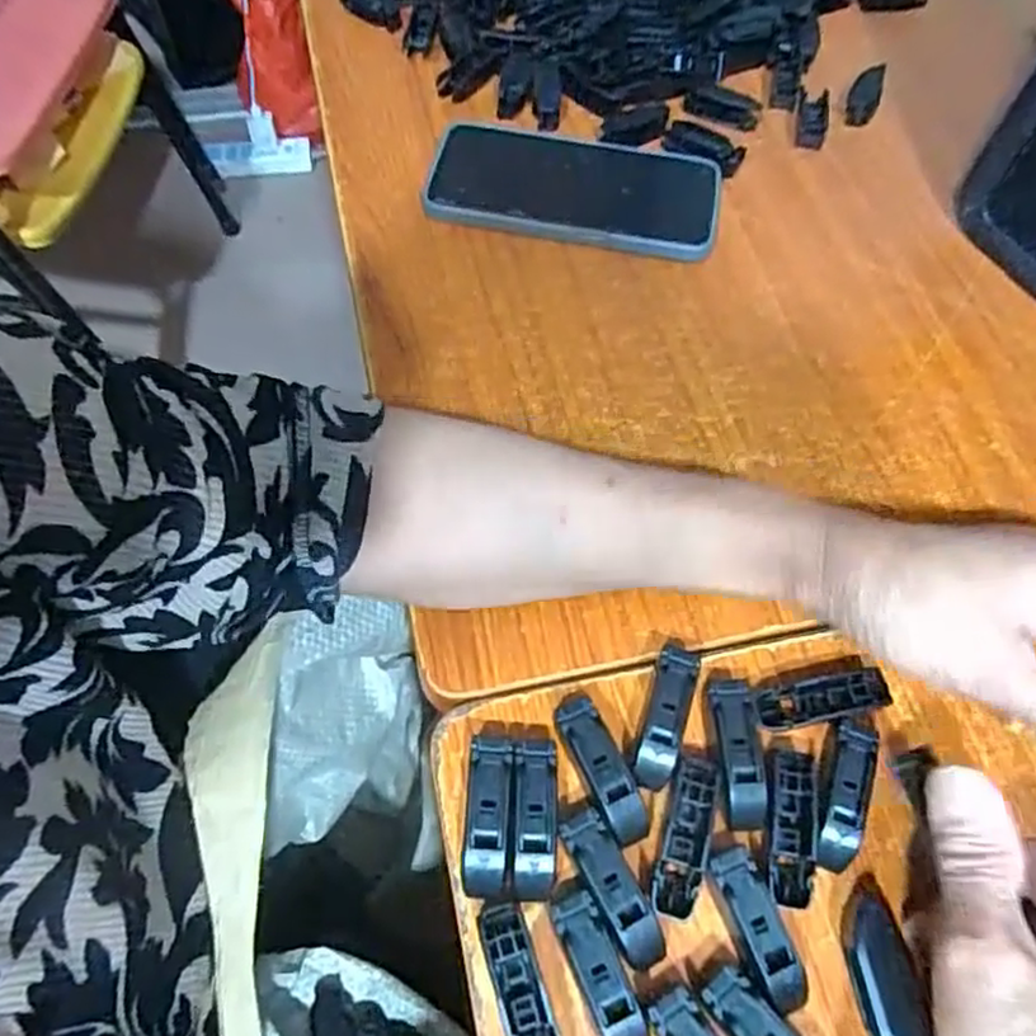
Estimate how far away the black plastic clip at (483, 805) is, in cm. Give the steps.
Opposite edges: (490, 732), (482, 899)
True size parallel to the image plane ≈ 6.3 cm
Size in the image = √((490 − 482)² + (899 − 732)²) = 167 px
Focal length ≈ 810 px
Depth = focal length × true size / size in the image = 810 × 6.3 / 167 = 30.6 cm
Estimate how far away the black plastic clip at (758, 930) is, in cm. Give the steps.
Opposite edges: (723, 849), (794, 1011)
True size parallel to the image plane ≈ 6.3 cm
Size in the image = √((794 − 723)² + (1011 − 849)²) = 177 px
Depth = focal length × true size / size in the image = 810 × 6.3 / 177 = 28.8 cm
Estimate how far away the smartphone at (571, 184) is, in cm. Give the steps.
Opposite edges: (431, 166), (718, 215)
True size parallel to the image plane ≈ 16.8 cm
Size in the image = √((718 − 431)² + (215 − 166)²) = 291 px
Depth = focal length × true size / size in the image = 810 × 16.8 / 291 = 46.8 cm
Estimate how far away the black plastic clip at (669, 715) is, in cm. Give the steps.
Opposite edges: (683, 646), (647, 789)
True size parallel to the image plane ≈ 5.8 cm
Size in the image = √((683 − 647)² + (789 − 646)²) = 147 px
Depth = focal length × true size / size in the image = 810 × 5.8 / 147 = 32.0 cm
